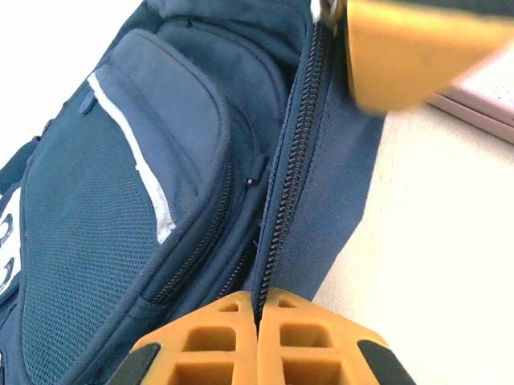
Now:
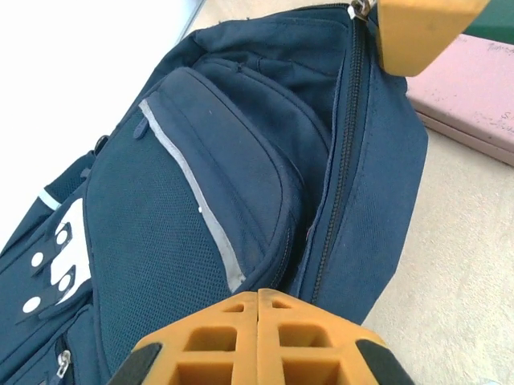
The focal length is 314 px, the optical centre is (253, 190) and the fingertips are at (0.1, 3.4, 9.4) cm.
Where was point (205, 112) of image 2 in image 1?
[149, 68]
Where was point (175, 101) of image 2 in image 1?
[123, 68]
